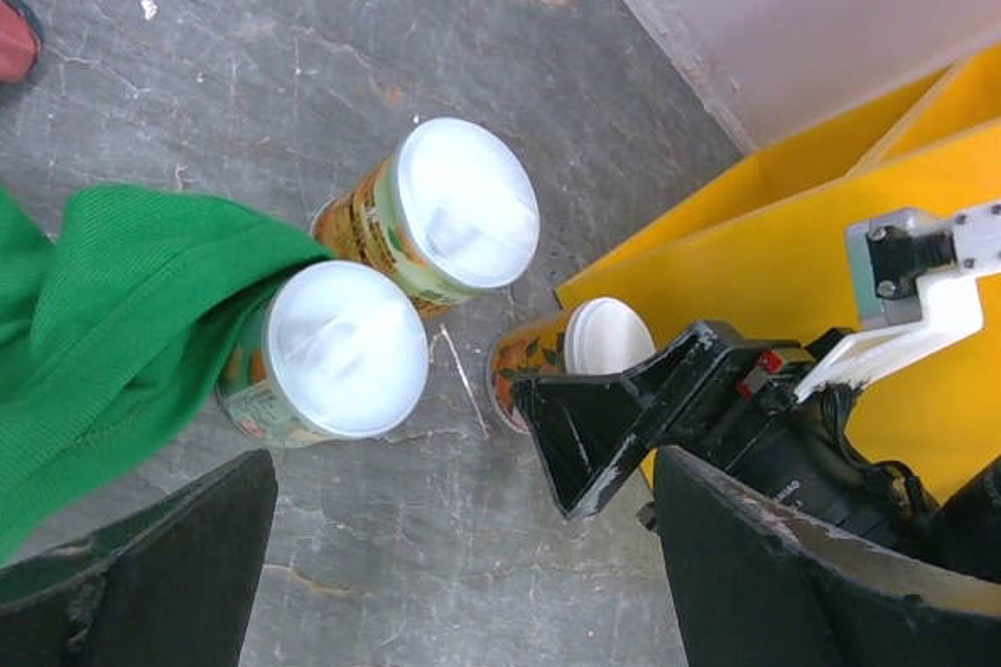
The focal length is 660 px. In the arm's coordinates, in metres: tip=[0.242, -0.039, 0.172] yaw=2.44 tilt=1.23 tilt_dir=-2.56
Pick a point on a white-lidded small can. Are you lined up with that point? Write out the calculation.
White-lidded small can: at (444, 218)
Spot straight below the gripper: (217, 502)
Offset right in the image ≈ 0.055 m
Offset up in the image ≈ 0.112 m
Image right, in the arm's axes = (cos(yaw), sin(yaw)) = (cos(2.44), sin(2.44)) = (-0.764, 0.645)
Image up, in the arm's axes = (-sin(yaw), cos(yaw)) = (-0.645, -0.764)
Move = offset right × image right + offset up × image up = 0.055 × (-0.764, 0.645) + 0.112 × (-0.645, -0.764) = (-0.114, -0.050) m
New position = tip + move = (0.242, -0.039) + (-0.114, -0.050) = (0.128, -0.089) m
Distance to move = √((-0.114)² + (-0.050)²) = 0.124 m
Lined up (within 0.02 m)? 0.124 ≥ 0.02, so no
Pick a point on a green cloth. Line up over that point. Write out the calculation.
Green cloth: at (73, 350)
Spot straight below the gripper: (217, 502)
Offset right in the image ≈ -0.064 m
Offset up in the image ≈ 0.045 m
Image right, in the arm's axes = (cos(yaw), sin(yaw)) = (cos(2.44), sin(2.44)) = (-0.764, 0.645)
Image up, in the arm's axes = (-sin(yaw), cos(yaw)) = (-0.645, -0.764)
Move = offset right × image right + offset up × image up = -0.064 × (-0.764, 0.645) + 0.045 × (-0.645, -0.764) = (0.020, -0.076) m
New position = tip + move = (0.242, -0.039) + (0.020, -0.076) = (0.262, -0.115) m
Distance to move = √(0.020² + (-0.076)²) = 0.079 m
Lined up before moving (within 0.02 m)? 0.079 ≥ 0.02, so no
